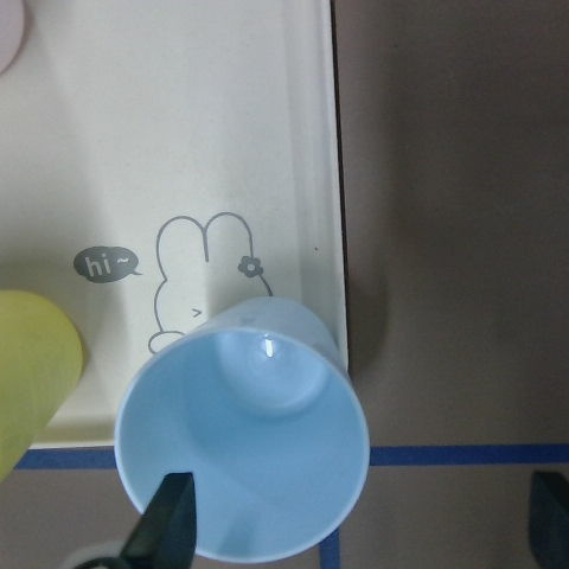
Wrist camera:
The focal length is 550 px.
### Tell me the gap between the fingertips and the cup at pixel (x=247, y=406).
About 10 cm.

